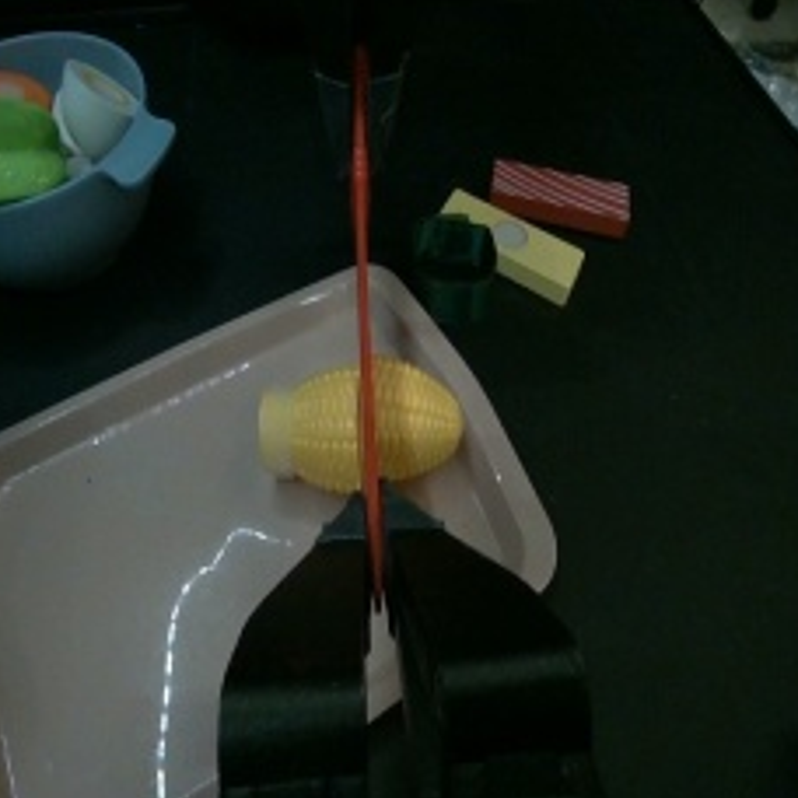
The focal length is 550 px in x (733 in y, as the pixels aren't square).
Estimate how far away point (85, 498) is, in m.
0.199
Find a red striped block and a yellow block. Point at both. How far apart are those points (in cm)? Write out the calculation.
Red striped block: at (526, 190), depth ≈ 26.7 cm
Yellow block: at (547, 267), depth ≈ 24.5 cm
Gap in the image plane ≈ 3.3 cm
Depth gap = 26.7 - 24.5 = 2.2 cm
Straight-line distance = √(gap in the image plane² + depth gap²) = √(3.3² + 2.2²) = 4.0 cm
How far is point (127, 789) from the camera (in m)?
0.158
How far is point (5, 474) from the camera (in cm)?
19.9
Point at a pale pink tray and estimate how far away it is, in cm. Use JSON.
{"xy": [96, 565], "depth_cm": 18.8}
